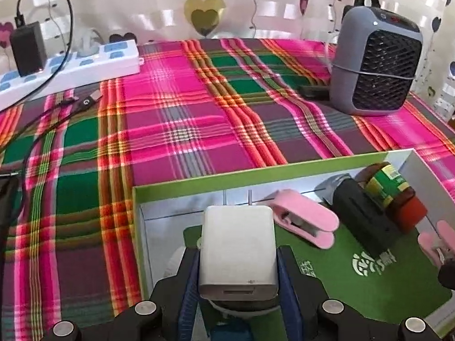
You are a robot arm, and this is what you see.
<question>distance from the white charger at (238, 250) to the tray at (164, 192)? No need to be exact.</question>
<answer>77 mm</answer>
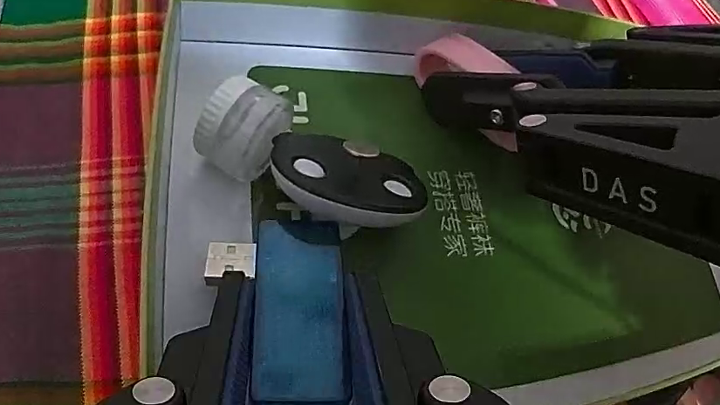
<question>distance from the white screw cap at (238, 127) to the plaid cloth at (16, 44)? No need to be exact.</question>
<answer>103 mm</answer>
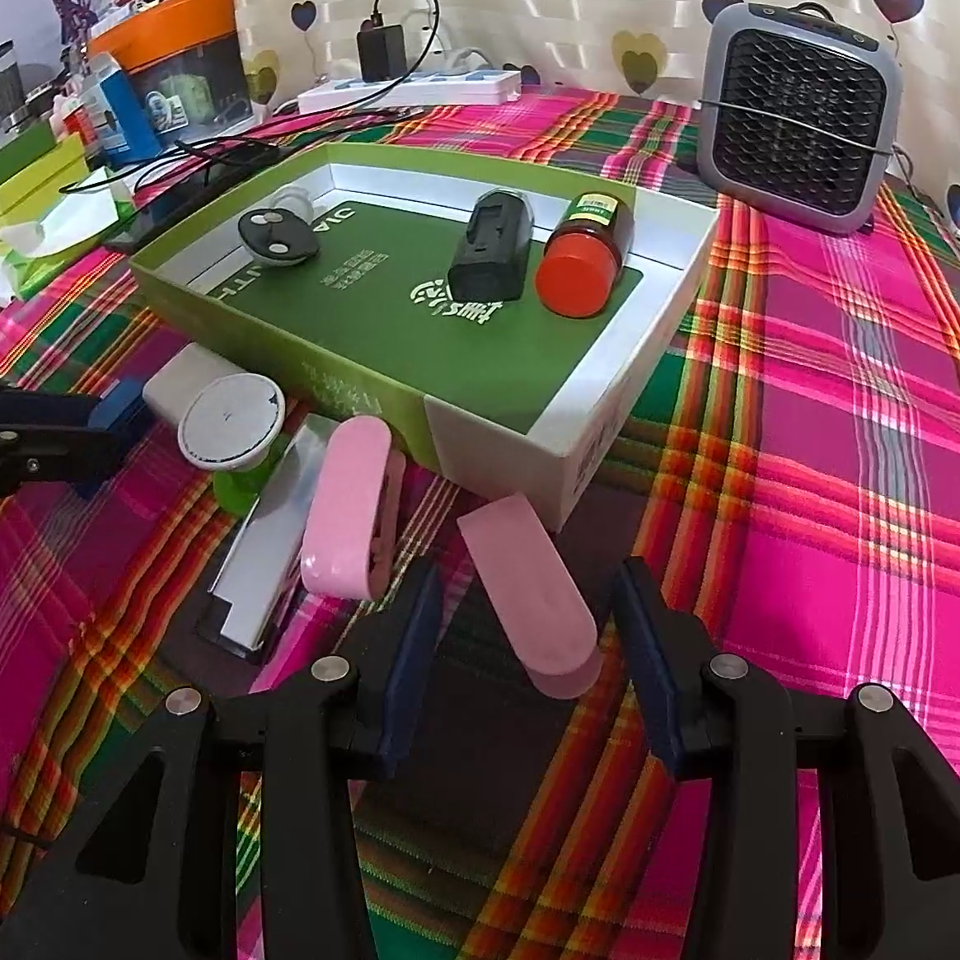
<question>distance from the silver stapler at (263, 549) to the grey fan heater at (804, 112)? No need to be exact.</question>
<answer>319 mm</answer>
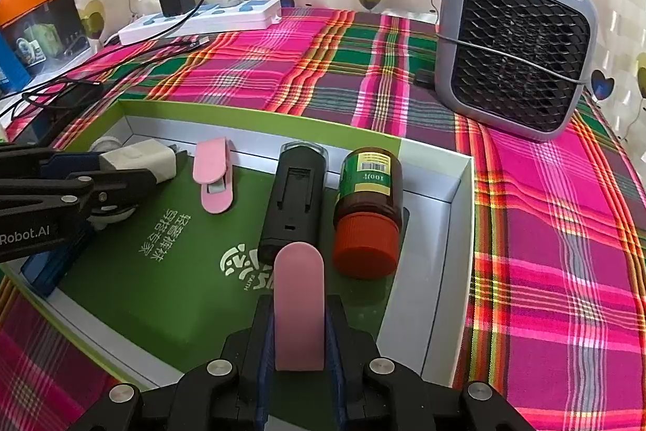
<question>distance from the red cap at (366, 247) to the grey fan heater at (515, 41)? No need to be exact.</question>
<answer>175 mm</answer>
